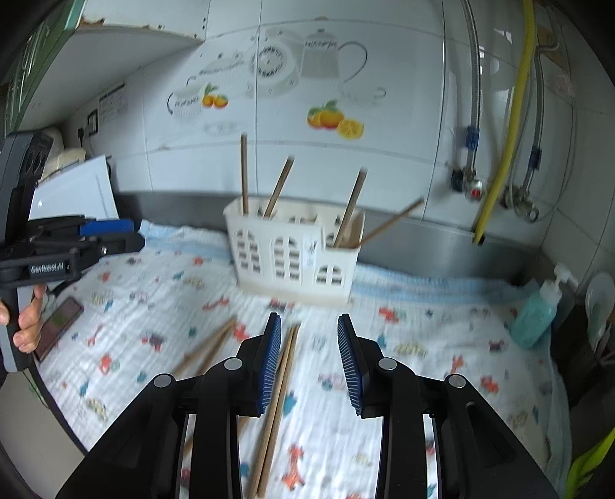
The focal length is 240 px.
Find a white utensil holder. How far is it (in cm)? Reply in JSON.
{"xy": [285, 257], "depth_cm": 32.9}
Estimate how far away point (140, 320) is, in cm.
31.3
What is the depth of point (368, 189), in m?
0.406
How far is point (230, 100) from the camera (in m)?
0.364
